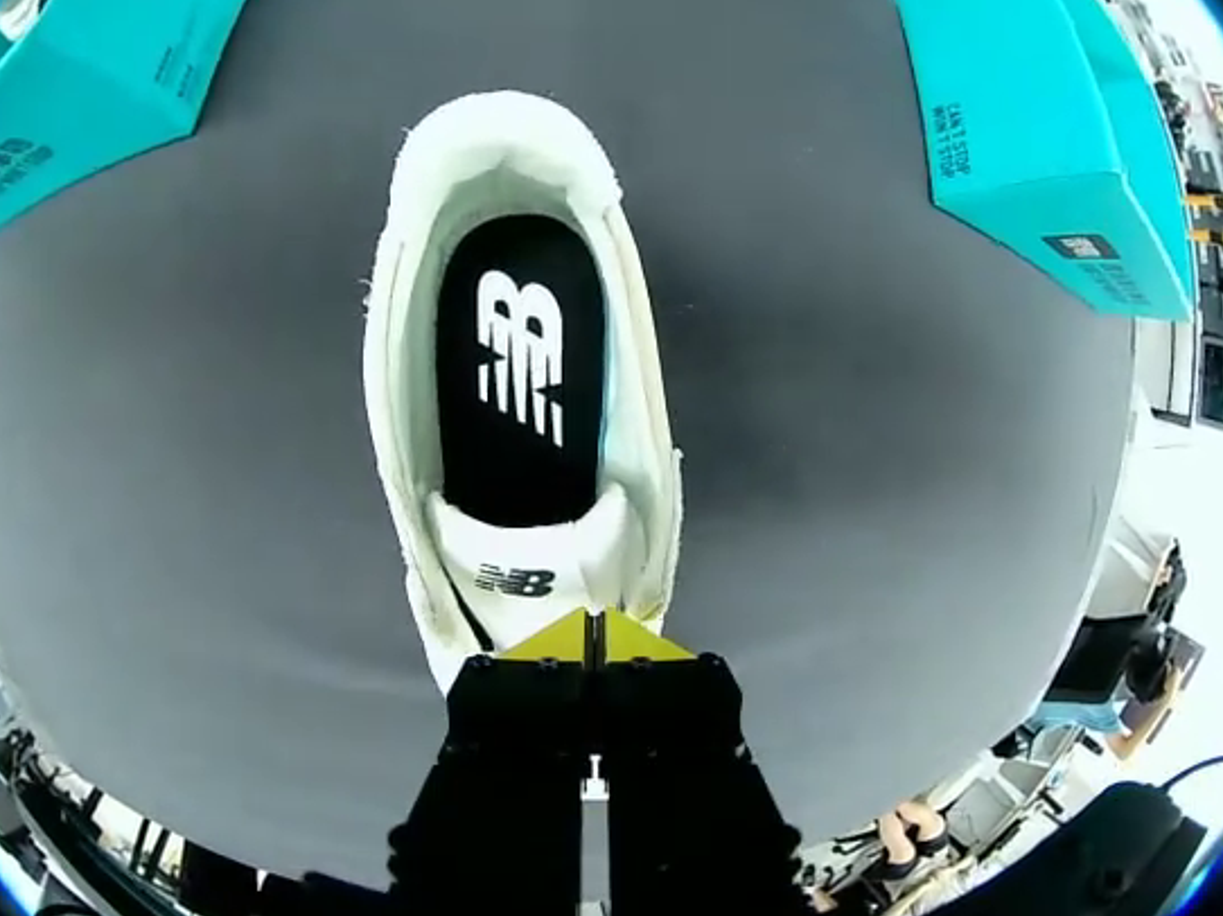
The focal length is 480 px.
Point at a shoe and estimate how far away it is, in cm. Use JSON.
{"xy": [529, 465], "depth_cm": 16.3}
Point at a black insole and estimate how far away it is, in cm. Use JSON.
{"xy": [517, 307], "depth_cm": 15.1}
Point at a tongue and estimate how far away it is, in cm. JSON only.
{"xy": [524, 578], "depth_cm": 11.6}
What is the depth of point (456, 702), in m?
0.07
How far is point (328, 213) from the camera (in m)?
0.17
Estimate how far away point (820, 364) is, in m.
0.22
